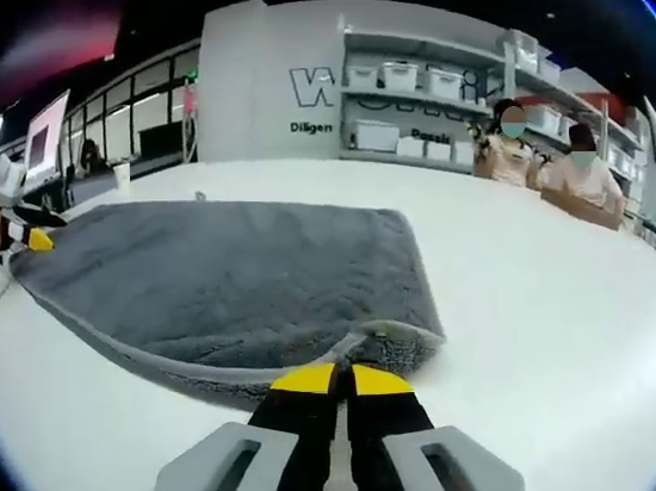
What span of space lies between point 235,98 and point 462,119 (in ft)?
8.264

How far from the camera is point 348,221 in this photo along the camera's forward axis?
32.0 cm

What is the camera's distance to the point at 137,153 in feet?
10.729

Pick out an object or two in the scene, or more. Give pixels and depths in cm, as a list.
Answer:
- grey towel (243, 281): 19.4 cm

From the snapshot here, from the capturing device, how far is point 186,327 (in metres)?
0.145

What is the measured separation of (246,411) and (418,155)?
2.351 m

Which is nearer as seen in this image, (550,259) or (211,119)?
(550,259)

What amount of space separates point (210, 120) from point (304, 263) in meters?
2.991

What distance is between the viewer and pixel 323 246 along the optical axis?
254 mm

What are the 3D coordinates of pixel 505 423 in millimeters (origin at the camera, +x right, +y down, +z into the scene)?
(93, 94, 83)

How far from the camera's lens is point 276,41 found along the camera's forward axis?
208.3 centimetres

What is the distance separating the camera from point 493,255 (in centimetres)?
25.8

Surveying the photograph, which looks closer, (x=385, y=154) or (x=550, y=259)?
(x=550, y=259)

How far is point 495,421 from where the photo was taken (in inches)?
3.41

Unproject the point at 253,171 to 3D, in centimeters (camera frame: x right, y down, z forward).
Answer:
(-23.2, -23.2, 74.1)

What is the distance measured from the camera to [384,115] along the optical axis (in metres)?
2.365

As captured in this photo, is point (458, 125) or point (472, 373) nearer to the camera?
point (472, 373)

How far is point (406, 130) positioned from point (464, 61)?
3.504 ft
